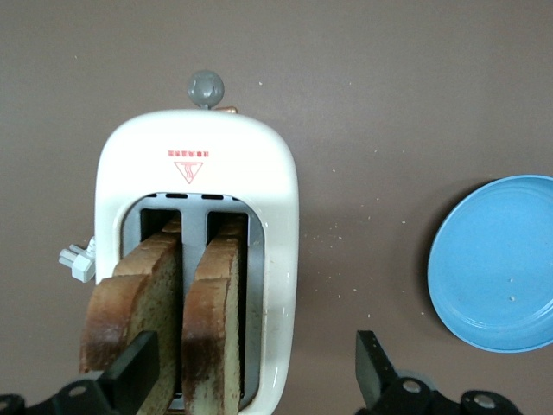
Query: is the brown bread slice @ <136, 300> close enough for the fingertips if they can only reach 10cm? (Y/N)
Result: Y.
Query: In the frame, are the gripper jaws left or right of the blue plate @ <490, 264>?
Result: left
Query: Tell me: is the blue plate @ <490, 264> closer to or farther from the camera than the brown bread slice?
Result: farther
